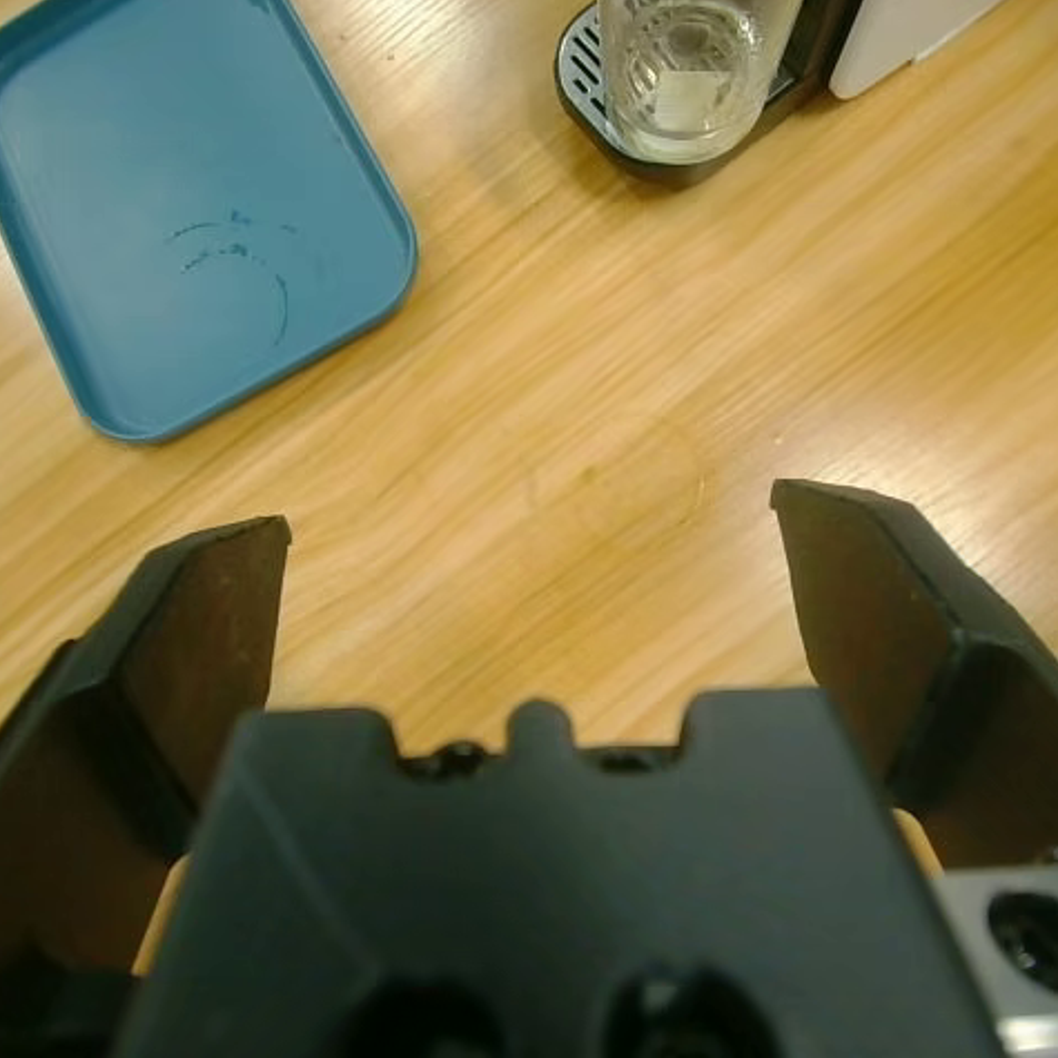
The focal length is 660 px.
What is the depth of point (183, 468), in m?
0.299
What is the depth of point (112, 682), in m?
0.074
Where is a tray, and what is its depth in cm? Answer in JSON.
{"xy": [188, 201], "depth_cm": 30.9}
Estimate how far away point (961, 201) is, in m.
0.279
